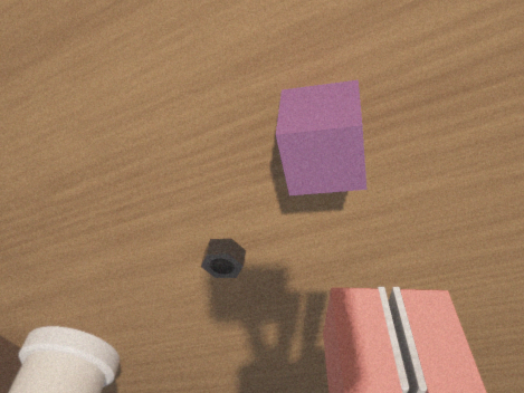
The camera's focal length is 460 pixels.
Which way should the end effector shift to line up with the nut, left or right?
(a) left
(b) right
(a)
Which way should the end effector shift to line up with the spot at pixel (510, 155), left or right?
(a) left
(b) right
(b)
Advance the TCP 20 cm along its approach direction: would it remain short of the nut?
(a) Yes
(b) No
(b)
